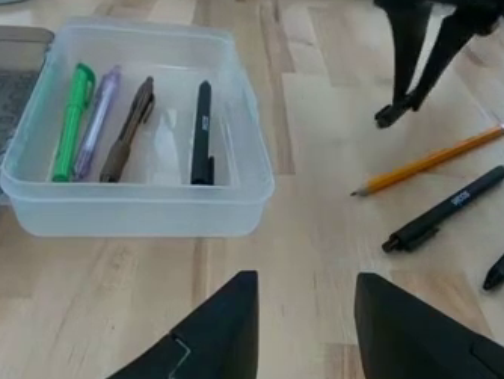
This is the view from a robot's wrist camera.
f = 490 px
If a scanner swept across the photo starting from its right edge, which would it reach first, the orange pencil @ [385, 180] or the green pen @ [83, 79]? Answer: The orange pencil
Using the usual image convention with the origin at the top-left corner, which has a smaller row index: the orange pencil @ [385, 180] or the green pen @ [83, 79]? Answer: The green pen
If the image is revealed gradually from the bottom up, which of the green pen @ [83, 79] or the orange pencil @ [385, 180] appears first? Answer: The orange pencil
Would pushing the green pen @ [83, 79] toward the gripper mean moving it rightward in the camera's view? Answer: Yes
